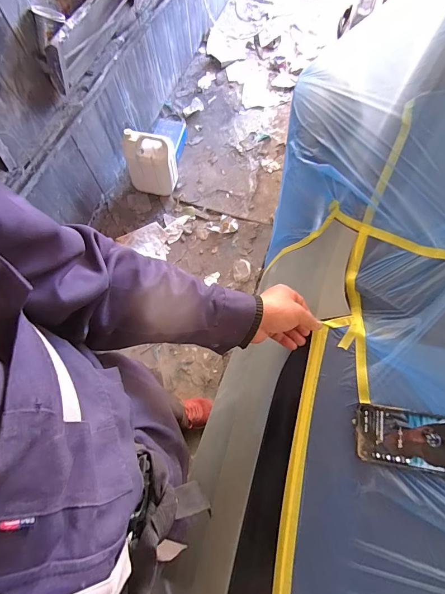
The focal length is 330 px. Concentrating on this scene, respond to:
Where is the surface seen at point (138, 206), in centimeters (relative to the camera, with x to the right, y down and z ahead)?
(-45.2, -51.4, 177.7)

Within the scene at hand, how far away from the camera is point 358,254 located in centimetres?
57.0

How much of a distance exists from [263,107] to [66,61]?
1320 millimetres

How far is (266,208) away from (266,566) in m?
1.47

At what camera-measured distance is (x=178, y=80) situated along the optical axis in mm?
2043

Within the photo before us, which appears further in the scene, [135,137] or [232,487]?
[135,137]

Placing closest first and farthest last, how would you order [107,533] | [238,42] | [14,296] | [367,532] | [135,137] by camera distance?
[14,296], [107,533], [367,532], [135,137], [238,42]

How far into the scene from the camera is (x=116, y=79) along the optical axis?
144.1 cm

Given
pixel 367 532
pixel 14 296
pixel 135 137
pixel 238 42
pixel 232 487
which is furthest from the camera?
pixel 238 42

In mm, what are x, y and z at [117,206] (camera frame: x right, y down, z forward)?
(-563, -513, 1767)

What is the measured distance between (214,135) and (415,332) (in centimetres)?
184.5

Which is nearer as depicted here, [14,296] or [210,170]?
[14,296]

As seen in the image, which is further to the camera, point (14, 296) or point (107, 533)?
point (107, 533)

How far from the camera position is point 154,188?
1728 mm

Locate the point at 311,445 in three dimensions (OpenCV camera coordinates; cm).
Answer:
(13.6, 21.7, 52.3)

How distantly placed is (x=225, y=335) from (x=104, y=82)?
1.43 meters

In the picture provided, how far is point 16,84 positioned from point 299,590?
1.45 meters

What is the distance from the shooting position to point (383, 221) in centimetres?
54.2

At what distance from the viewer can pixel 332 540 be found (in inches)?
19.49

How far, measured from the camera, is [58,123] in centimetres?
118.8

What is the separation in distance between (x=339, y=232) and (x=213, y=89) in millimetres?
1946

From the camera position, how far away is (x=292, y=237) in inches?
28.17

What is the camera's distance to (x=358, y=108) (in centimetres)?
56.5
